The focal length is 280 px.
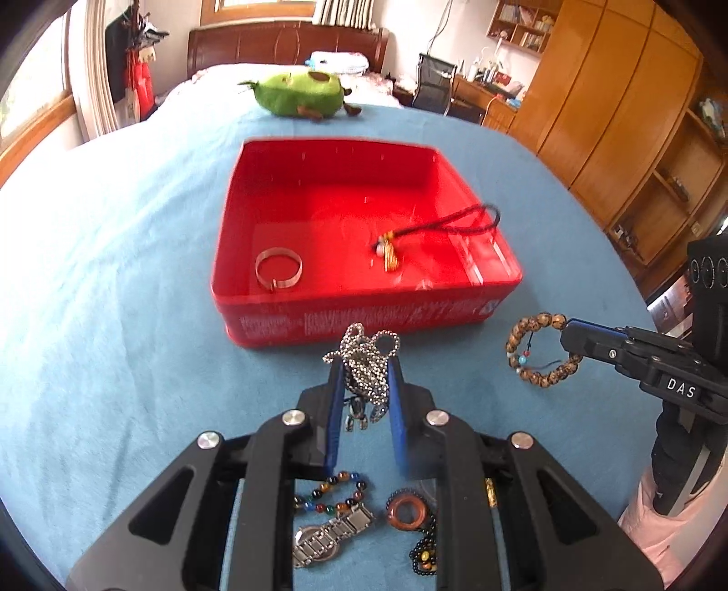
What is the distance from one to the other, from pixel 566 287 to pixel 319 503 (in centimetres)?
41.4

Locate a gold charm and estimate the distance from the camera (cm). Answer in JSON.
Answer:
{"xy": [436, 227], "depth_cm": 29.6}

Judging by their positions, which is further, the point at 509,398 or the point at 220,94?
the point at 220,94

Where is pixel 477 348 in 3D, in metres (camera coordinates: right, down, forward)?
(0.108, 0.047, 0.254)

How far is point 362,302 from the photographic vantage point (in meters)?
0.191

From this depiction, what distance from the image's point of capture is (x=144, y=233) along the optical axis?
24.8 cm

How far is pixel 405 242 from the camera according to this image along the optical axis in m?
0.311

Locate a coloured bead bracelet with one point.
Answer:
(332, 492)

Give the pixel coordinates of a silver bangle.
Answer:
(277, 268)

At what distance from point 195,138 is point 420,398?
0.549 meters

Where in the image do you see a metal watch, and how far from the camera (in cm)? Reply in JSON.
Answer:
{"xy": [330, 533], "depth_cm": 14.0}

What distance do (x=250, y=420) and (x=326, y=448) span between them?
0.457ft

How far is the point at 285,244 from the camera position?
27.6cm

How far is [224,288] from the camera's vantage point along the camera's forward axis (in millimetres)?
182

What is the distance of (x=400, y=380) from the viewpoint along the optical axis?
0.103 metres

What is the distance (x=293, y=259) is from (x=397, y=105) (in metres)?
1.916

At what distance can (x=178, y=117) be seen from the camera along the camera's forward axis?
43.9 centimetres

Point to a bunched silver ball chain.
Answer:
(366,363)

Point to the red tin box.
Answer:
(364, 318)

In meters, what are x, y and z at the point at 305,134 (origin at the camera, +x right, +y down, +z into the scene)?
(-0.105, -0.288, 0.421)

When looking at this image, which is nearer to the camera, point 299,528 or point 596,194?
point 299,528

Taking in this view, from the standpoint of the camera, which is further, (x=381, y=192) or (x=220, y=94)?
(x=220, y=94)

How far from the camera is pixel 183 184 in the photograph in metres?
0.304
